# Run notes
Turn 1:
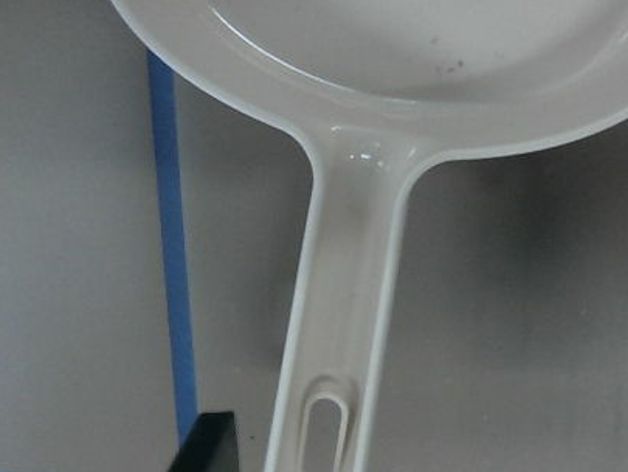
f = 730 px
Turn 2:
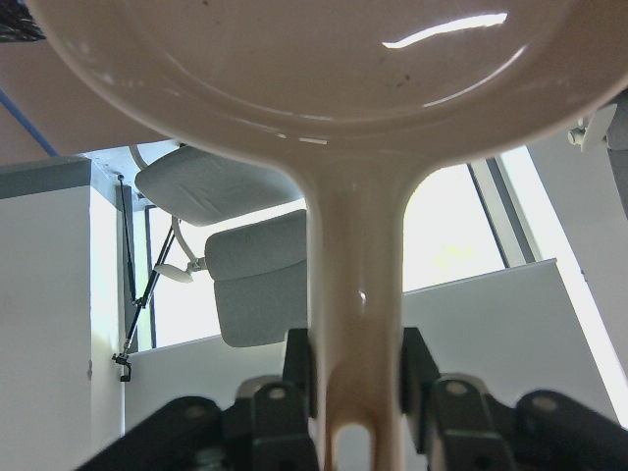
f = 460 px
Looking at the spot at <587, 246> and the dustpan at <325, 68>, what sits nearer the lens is the dustpan at <325, 68>.
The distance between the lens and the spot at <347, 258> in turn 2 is 13.3 cm.
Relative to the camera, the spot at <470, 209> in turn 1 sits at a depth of 28.7 cm.
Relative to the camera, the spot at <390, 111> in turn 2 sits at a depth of 17.1 cm.
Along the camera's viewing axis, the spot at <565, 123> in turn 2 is 14.2 cm out.
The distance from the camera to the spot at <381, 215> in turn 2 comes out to 13.3 cm.
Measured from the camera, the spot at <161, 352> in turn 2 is 176.2 cm away.
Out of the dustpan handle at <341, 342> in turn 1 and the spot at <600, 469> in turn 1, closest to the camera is the dustpan handle at <341, 342> in turn 1.
